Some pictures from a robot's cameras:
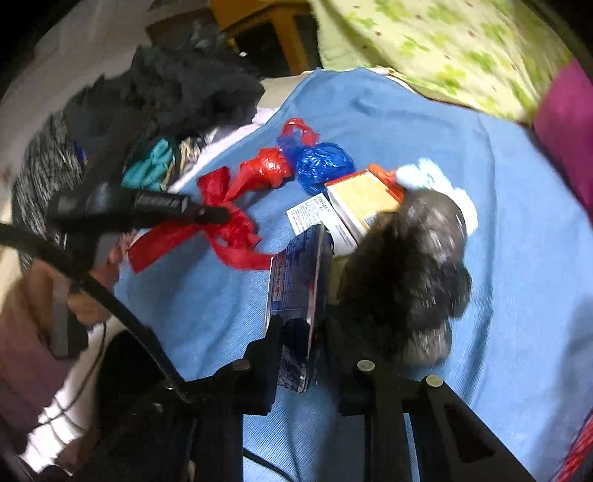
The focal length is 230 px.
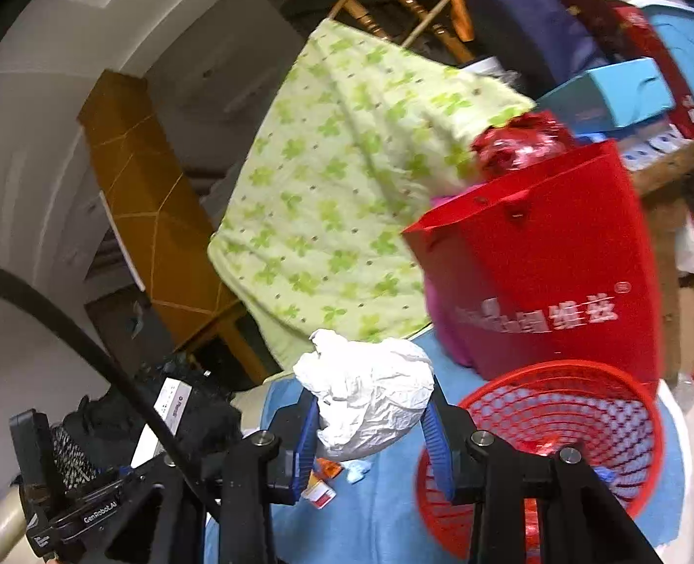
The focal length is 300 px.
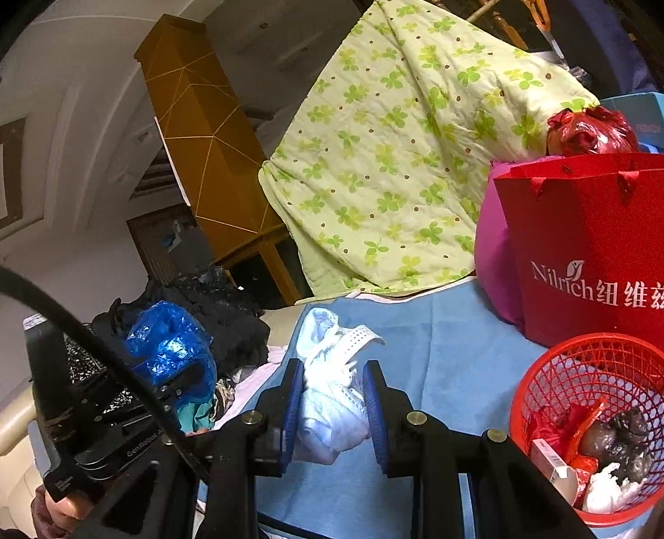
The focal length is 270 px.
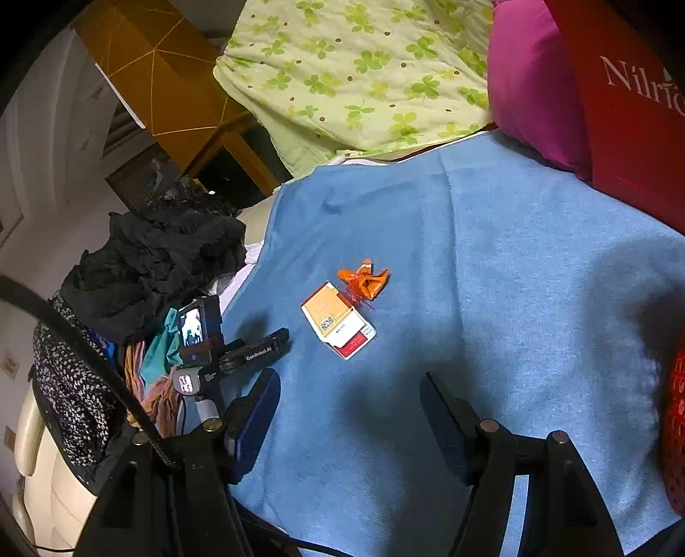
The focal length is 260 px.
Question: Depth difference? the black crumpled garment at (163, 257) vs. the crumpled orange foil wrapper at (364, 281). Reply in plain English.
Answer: Approximately 0.342 m.

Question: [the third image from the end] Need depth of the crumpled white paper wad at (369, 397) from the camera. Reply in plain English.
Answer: 0.100 m, roughly.

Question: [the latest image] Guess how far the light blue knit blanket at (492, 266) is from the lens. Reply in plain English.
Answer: Roughly 0.241 m from the viewpoint.

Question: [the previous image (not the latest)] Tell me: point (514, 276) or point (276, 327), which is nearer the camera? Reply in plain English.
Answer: It looks like point (514, 276) is nearer.

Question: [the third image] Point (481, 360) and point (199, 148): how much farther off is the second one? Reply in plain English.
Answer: The gap is 0.754 m.

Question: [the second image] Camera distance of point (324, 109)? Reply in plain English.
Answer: 1.157 m, roughly.

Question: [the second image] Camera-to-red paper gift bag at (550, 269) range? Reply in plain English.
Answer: Approximately 0.252 m.

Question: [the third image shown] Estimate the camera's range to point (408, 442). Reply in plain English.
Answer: Depth: 0.065 m.

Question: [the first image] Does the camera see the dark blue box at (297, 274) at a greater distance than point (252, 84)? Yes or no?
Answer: No

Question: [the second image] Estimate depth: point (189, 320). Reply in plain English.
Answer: Around 1.327 m.

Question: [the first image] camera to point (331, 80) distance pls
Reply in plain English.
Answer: 0.463 m from the camera.

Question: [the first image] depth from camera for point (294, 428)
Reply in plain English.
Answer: Around 0.127 m.

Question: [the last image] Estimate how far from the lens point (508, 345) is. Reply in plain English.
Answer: Around 0.185 m.

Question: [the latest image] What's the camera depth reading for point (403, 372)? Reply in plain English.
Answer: The camera is 0.231 m from point (403, 372).

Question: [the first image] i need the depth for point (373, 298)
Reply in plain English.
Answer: About 0.140 m.

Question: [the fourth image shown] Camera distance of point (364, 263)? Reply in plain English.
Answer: Around 0.355 m.

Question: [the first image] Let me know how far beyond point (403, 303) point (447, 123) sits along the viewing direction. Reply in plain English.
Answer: Estimated 0.185 m.

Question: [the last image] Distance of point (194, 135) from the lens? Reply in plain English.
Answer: Around 0.816 m.

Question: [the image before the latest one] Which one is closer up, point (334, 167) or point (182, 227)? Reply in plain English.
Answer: That's point (334, 167).

